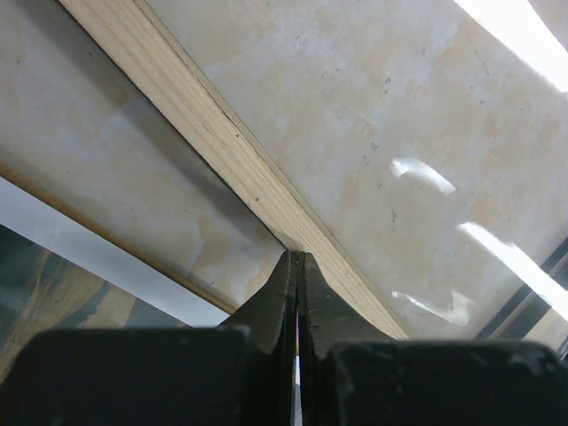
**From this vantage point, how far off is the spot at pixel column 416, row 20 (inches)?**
6.3

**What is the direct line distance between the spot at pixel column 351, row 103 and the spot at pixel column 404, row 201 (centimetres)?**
5.8

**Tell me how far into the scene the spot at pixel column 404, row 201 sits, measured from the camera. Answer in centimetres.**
18.8

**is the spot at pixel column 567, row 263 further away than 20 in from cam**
No.

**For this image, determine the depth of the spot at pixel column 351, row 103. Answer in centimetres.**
16.0

